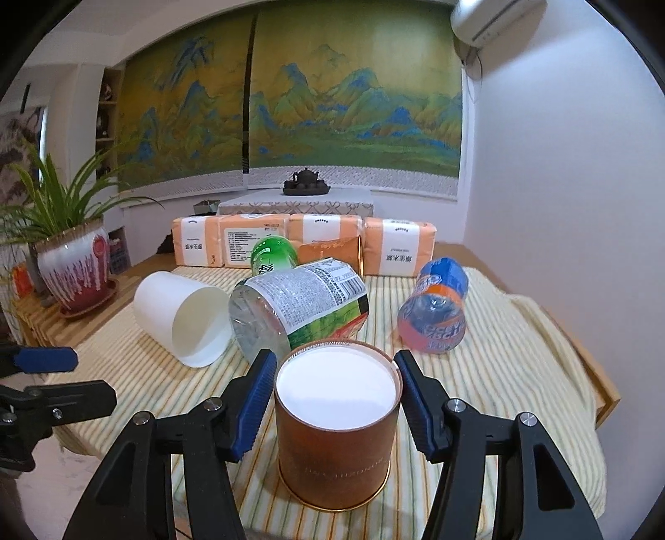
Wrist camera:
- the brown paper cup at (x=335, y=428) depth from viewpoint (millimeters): 81
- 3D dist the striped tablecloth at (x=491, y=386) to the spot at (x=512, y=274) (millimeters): 1164
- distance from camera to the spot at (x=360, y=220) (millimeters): 385
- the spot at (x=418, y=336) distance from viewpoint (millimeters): 240
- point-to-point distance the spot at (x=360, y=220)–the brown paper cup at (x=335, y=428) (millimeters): 344
